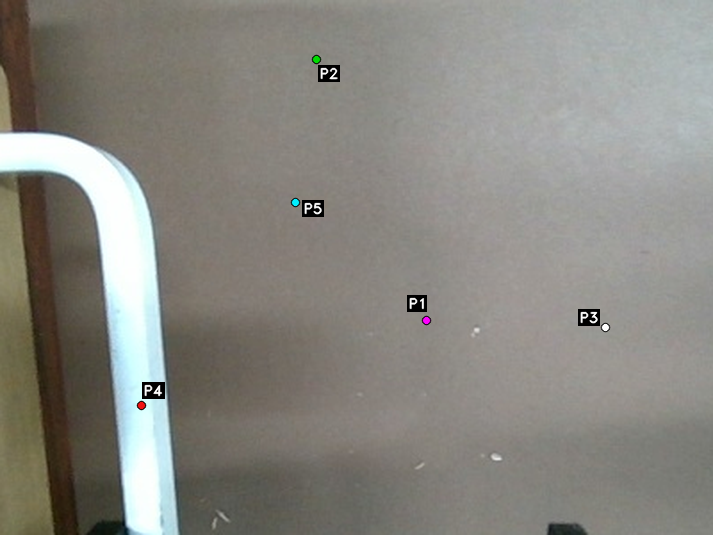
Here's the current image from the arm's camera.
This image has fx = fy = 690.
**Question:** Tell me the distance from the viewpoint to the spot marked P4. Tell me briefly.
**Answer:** Roughly 5.5 inches.

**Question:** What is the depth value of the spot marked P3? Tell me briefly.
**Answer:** Close to 11.1 inches.

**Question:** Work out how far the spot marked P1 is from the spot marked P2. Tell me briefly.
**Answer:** Around 4.5 inches, point to point.

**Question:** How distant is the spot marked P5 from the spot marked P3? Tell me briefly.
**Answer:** About 5.5 inches, straight-line.

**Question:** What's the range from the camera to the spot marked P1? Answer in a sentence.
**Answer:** I'd say 11.3 inches.

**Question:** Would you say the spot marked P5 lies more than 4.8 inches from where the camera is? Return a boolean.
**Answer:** true

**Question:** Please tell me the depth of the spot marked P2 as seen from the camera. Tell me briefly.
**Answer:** 11.1 inches, roughly.

